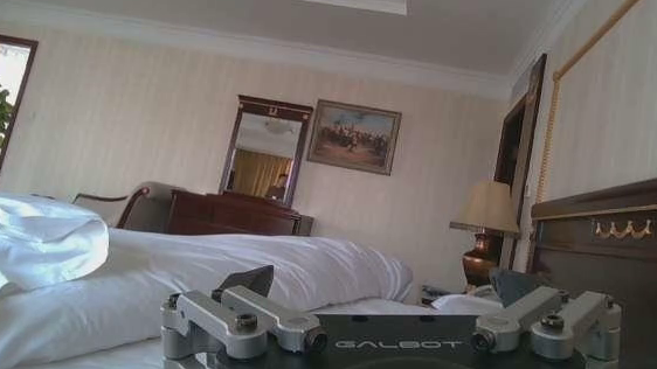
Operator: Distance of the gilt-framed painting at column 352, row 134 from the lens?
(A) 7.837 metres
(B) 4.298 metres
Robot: (B)
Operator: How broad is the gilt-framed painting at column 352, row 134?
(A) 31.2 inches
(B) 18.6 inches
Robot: (A)
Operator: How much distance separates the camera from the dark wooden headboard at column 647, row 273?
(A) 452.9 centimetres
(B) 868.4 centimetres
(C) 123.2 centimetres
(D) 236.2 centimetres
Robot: (C)
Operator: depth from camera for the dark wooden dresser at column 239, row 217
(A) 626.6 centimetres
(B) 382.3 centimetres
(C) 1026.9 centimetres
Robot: (B)
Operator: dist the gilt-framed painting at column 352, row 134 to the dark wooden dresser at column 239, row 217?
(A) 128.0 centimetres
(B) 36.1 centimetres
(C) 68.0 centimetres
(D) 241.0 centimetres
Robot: (A)
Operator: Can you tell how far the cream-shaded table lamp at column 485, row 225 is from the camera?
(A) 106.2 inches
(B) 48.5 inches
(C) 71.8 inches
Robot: (A)
